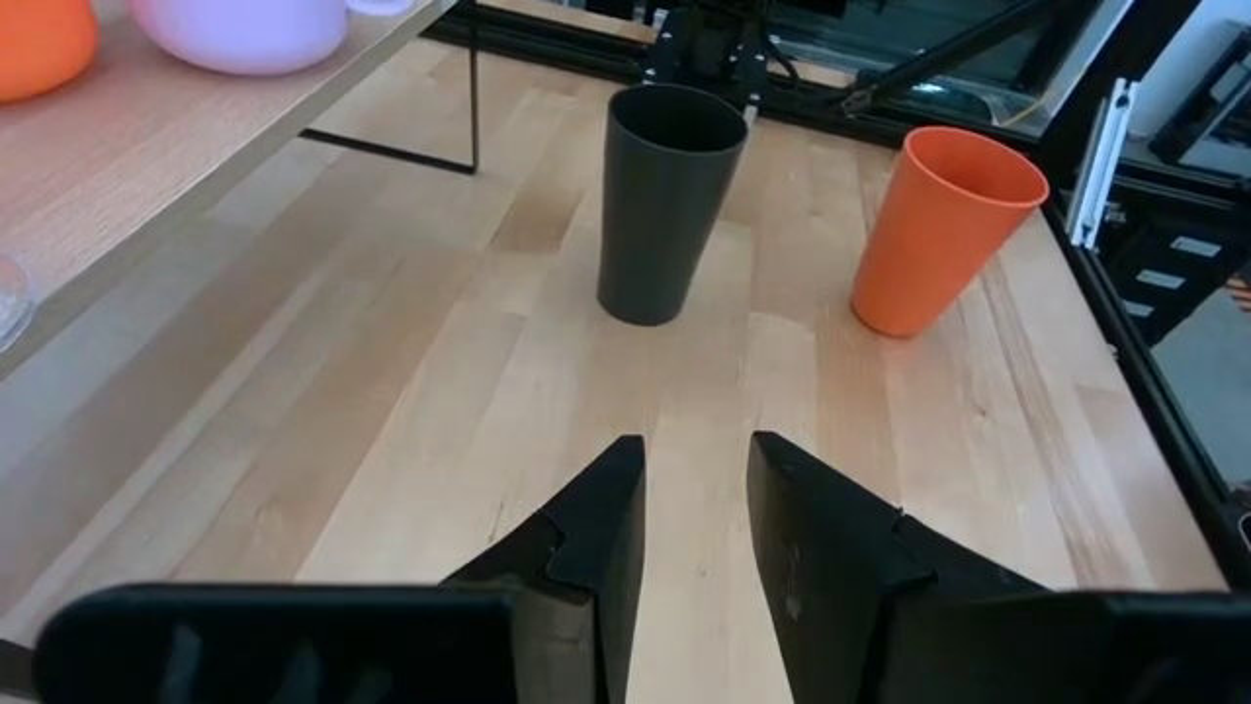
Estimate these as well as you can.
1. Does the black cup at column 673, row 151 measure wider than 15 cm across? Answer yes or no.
no
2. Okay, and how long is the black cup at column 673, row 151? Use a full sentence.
Along its longest axis, the black cup at column 673, row 151 measures 14.3 cm.
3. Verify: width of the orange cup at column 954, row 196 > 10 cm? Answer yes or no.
no
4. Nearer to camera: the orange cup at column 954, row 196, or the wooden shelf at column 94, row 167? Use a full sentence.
In the depth comparison of the orange cup at column 954, row 196 and the wooden shelf at column 94, row 167, the closer one is the wooden shelf.
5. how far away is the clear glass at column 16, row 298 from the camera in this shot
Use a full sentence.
From the lens, the clear glass at column 16, row 298 is about 16.9 cm away.
